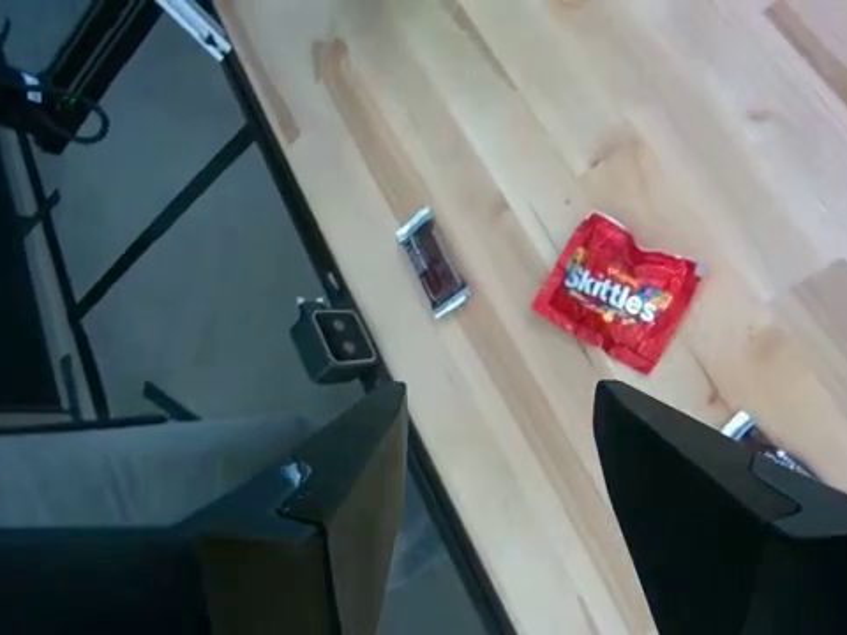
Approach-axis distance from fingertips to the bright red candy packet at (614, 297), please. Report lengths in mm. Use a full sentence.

The along-axis distance from the fingertips to the bright red candy packet at (614, 297) works out to 220 mm.

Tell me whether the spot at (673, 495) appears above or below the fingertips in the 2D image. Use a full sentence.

In the 2D image, the spot at (673, 495) is below the fingertips.

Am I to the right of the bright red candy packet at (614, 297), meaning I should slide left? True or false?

False.

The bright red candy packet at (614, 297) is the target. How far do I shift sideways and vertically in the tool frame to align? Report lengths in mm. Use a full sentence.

To line the gripper up with the bright red candy packet at (614, 297) in its own frame, it should move 77 mm to the right and 51 mm down.

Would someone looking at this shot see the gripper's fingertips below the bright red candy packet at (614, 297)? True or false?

True.

